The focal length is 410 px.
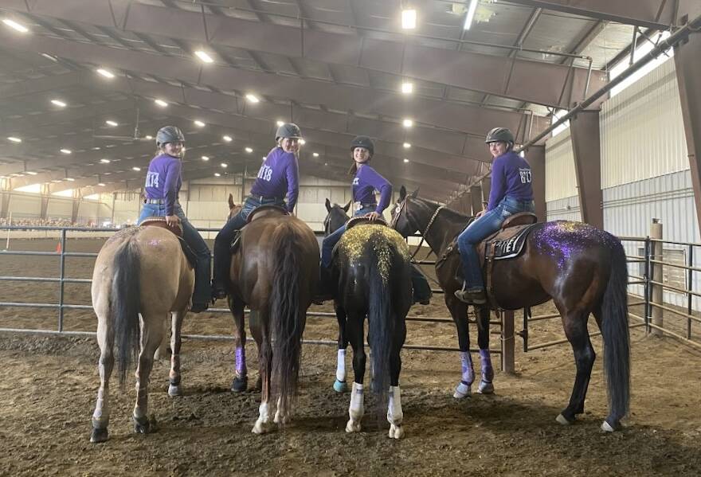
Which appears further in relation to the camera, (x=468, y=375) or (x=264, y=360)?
(x=468, y=375)

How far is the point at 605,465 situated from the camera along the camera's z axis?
2.81 metres

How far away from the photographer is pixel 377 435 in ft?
10.6

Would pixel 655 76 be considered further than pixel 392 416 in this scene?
Yes

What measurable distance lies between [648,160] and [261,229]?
10854 millimetres

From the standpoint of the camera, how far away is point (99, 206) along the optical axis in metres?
42.8

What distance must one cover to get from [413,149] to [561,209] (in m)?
7.67

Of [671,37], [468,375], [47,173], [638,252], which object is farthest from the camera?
[47,173]

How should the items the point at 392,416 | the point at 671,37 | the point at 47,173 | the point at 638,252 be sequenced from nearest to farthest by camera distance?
the point at 392,416 < the point at 671,37 < the point at 638,252 < the point at 47,173

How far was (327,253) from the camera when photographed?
411 cm

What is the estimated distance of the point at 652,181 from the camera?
34.1ft

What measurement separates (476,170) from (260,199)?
56.8ft

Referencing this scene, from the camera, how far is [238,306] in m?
4.27

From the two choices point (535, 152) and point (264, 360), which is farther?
point (535, 152)

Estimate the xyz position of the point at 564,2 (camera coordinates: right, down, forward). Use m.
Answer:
(3.57, -3.94, 6.91)

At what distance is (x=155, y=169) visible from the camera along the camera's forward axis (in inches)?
153

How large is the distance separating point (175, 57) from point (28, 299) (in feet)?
32.3

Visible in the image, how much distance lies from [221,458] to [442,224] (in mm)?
3386

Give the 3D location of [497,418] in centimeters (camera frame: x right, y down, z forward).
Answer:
(131, 161, 370)

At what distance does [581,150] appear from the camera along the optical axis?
428 inches

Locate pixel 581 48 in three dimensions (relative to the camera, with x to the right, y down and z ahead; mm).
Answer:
(5867, -4823, 10516)

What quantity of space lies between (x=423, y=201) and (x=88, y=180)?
41.0 meters

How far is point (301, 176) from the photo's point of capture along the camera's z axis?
3775cm
